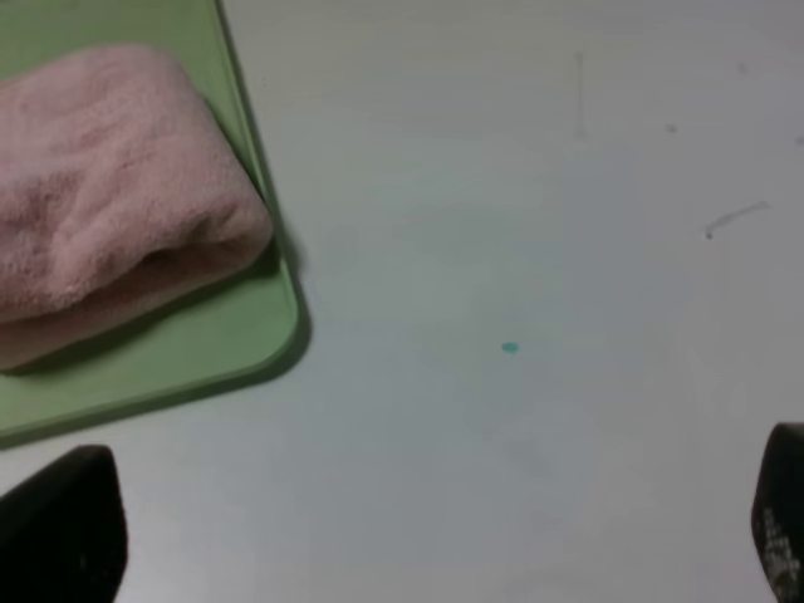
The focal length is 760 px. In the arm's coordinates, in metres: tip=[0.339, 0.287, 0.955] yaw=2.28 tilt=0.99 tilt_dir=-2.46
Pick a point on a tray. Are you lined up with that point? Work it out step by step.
Tray: at (214, 346)
Spot straight below the gripper: below the picture
Error right in the picture ~ -0.090 m
Error up in the picture ~ 0.151 m
Picture right, in the arm's axes = (cos(yaw), sin(yaw)) = (cos(2.28), sin(2.28)) = (-0.651, 0.759)
Picture up, in the arm's axes = (-sin(yaw), cos(yaw)) = (-0.759, -0.651)
Move = error right * picture right + error up * picture up = -0.090 * (-0.651, 0.759) + 0.151 * (-0.759, -0.651) = (-0.056, -0.167) m
New position = tip + move = (0.339, 0.287) + (-0.056, -0.167) = (0.283, 0.120) m
Length of the move = sqrt((-0.056)**2 + (-0.167)**2) = 0.176 m
Lined up (within 0.02 m)? 0.176 >= 0.02, so no
